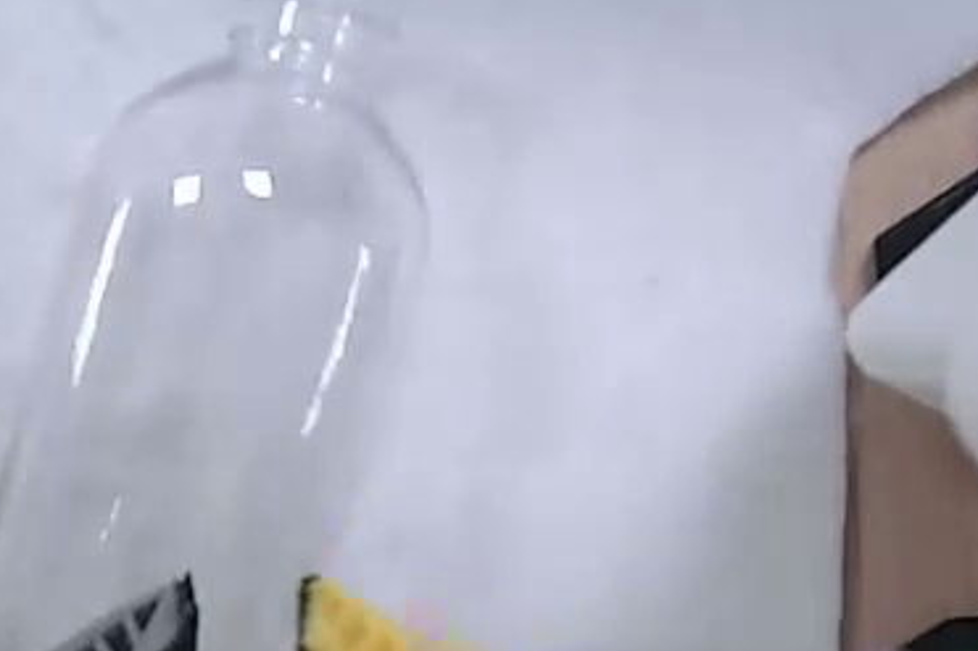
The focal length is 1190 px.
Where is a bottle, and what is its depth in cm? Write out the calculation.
Position in the image: (249, 241)
Edge pixels: (55, 300), (381, 394)
Size in pixels = √((381 − 55)² + (394 − 300)²) = 339 px
Physical size ≈ 5.2 cm
Depth = focal length × physical size / size in pixels = 1190 × 5.2 / 339 = 18.3 cm
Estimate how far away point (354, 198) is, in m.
0.17
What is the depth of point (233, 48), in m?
0.17
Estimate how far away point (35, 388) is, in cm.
18.4
